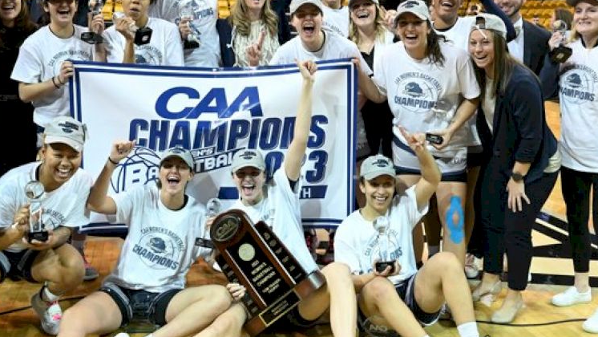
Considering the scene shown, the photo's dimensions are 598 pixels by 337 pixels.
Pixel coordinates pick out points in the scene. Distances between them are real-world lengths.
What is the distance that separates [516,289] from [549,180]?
2.00 ft

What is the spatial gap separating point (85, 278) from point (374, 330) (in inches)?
74.2

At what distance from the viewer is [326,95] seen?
3709 mm

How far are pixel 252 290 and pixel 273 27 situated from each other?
184 cm

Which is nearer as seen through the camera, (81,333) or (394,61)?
(81,333)

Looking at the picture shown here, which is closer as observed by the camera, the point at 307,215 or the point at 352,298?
the point at 352,298

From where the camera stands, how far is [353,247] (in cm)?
316

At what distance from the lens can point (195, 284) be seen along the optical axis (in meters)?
4.07

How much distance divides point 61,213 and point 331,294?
133cm

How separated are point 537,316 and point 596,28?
5.11ft

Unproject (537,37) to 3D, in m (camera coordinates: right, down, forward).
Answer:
(1.37, -0.76, 3.93)

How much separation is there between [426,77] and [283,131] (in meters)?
0.81

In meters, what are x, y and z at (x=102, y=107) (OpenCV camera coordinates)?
(-1.06, -0.33, 3.57)

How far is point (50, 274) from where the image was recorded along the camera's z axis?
3.18m

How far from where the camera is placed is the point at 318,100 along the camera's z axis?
3.72 meters

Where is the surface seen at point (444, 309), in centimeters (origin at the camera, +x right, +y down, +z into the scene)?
(79, 77, 376)

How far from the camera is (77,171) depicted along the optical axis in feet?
10.6

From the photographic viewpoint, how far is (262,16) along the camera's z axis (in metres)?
4.17

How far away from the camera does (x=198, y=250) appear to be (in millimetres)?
3237

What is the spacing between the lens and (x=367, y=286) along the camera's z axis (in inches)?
119
